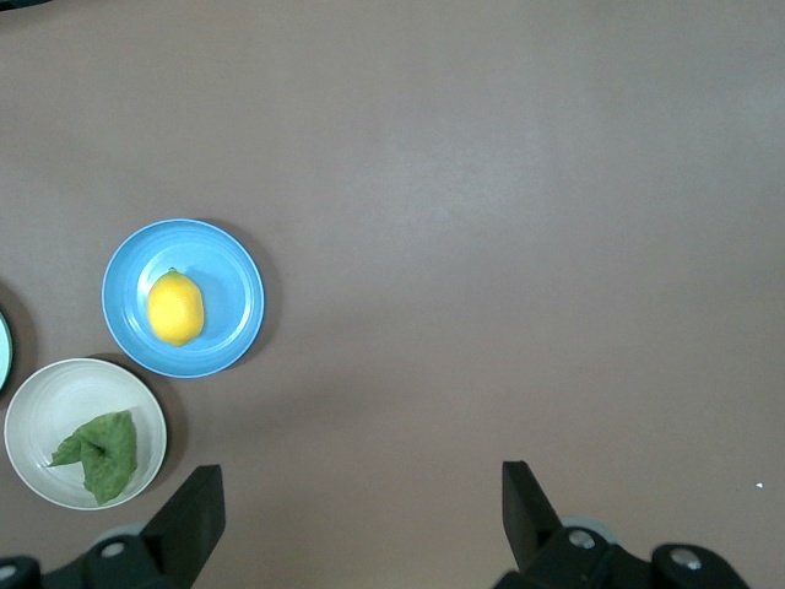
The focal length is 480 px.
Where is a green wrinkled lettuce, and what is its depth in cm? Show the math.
Position in the image: (102, 444)
Opposite edges: (85, 475), (130, 417)
Apparent span = √((130 - 85)² + (475 - 417)²) = 73 px
Real span ≈ 8.7 cm
Distance = focal length × real span / apparent span = 480 × 8.7 / 73 = 57.2 cm
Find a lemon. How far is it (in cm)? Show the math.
Position in the image: (176, 309)
Opposite edges: (152, 287), (198, 333)
Apparent span = √((198 - 152)² + (333 - 287)²) = 65 px
Real span ≈ 7.4 cm
Distance = focal length × real span / apparent span = 480 × 7.4 / 65 = 54.6 cm
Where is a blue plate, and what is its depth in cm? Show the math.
Position in the image: (200, 250)
Opposite edges: (102, 298), (263, 298)
Apparent span = 263 - 102 = 161 px
Real span ≈ 19.4 cm
Distance = focal length × real span / apparent span = 480 × 19.4 / 161 = 57.8 cm
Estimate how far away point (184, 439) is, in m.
0.625
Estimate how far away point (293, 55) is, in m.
0.582
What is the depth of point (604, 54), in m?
0.595
